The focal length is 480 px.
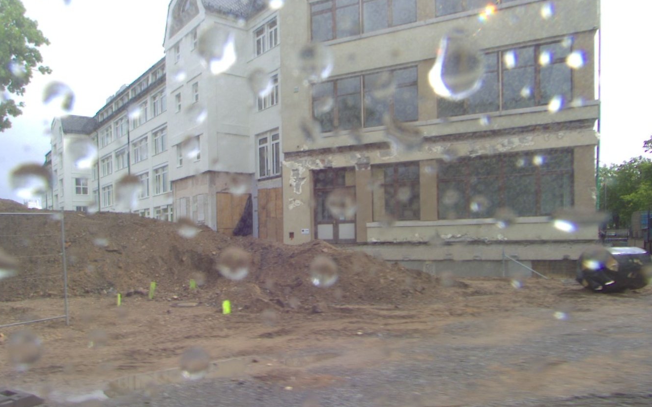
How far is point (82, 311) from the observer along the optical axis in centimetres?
914

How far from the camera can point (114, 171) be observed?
61866 millimetres

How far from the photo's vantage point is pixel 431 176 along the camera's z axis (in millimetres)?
21907

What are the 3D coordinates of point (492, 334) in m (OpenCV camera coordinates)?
(2.62, 2.01, 7.87)

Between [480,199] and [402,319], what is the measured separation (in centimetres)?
2499

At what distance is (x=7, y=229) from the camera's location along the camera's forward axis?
13.6m

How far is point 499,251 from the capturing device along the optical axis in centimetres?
2074

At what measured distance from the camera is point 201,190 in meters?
35.6

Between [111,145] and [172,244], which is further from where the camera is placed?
[111,145]

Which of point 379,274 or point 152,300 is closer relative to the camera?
point 152,300

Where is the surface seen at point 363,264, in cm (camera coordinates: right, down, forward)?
(96, 153, 1256)

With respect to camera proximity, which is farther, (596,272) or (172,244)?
(172,244)

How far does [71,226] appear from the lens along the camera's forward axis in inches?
531

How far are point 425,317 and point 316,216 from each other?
48.9 feet

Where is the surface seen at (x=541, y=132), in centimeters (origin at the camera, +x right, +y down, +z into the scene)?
(849, -265, 2062)

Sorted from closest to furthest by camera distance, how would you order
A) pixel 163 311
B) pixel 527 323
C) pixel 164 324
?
pixel 164 324
pixel 527 323
pixel 163 311

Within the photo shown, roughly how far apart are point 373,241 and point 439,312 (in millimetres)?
12701

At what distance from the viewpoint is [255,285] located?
11.9 m

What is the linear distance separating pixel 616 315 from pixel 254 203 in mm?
28919

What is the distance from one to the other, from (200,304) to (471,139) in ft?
49.5

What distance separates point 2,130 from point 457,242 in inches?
679

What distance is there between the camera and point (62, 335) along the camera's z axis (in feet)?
23.2

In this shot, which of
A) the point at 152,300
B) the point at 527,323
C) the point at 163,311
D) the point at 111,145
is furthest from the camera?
the point at 111,145
